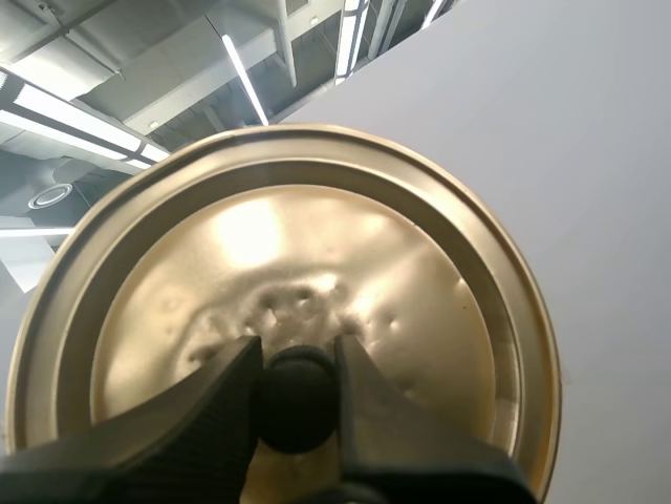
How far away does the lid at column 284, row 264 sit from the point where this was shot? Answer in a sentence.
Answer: The range from the camera to the lid at column 284, row 264 is 0.146 m.
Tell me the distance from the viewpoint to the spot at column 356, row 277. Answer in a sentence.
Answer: The picture puts the spot at column 356, row 277 at a depth of 0.147 m.
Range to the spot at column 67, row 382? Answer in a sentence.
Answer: The range from the camera to the spot at column 67, row 382 is 0.133 m.
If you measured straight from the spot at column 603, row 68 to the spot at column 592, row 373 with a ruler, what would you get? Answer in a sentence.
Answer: The 3D distance between the spot at column 603, row 68 and the spot at column 592, row 373 comes to 0.308 m.
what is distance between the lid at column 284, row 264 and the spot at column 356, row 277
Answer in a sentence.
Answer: Measured point to point, the lid at column 284, row 264 and the spot at column 356, row 277 are 0.026 m apart.
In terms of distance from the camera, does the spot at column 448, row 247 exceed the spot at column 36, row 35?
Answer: No.
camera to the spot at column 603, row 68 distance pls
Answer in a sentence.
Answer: The spot at column 603, row 68 appears at a camera distance of 0.403 m.
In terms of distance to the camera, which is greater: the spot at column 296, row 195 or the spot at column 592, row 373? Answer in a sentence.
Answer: Of the spot at column 296, row 195 and the spot at column 592, row 373, the one sitting further away is the spot at column 592, row 373.
